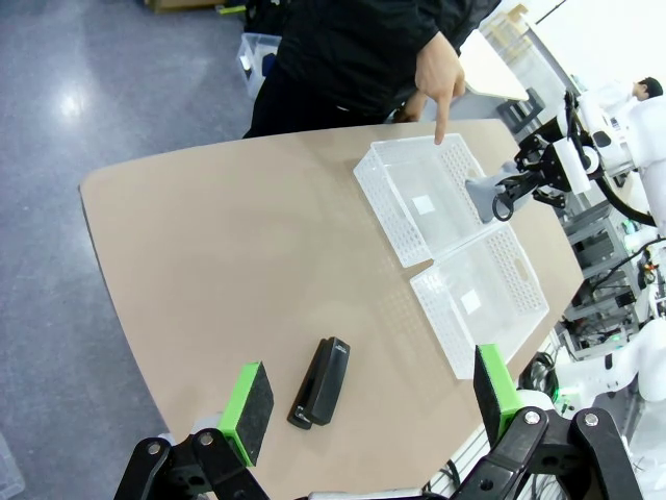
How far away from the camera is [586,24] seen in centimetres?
241.5

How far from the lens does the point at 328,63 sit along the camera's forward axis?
2.234 feet

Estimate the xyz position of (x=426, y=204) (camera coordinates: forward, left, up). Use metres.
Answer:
(0.719, -0.181, 0.100)

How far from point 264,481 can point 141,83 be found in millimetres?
1736

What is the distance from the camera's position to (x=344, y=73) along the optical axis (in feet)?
2.285

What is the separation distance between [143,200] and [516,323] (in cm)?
71.6

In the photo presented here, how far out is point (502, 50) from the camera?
3.016m

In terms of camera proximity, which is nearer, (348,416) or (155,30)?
(348,416)

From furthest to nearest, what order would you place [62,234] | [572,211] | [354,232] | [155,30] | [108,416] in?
[572,211]
[155,30]
[62,234]
[108,416]
[354,232]

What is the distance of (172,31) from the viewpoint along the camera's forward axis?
5.494ft

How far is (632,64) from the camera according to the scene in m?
2.232

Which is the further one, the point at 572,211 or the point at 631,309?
the point at 572,211

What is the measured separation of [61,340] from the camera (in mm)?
1002

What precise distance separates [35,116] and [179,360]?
1506 millimetres

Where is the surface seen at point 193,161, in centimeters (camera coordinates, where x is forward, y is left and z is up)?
(49.4, 19.7, 13.1)

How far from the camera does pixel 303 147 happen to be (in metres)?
0.608

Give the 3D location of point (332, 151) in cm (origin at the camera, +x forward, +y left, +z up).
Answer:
(64.0, 0.2, 18.1)

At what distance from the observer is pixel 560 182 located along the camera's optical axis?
491 mm

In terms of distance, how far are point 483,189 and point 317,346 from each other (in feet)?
1.075

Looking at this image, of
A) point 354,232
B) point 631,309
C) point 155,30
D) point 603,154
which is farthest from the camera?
point 631,309

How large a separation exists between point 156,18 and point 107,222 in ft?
6.347

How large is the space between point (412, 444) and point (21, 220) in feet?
4.666

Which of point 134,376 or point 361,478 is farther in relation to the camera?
point 134,376
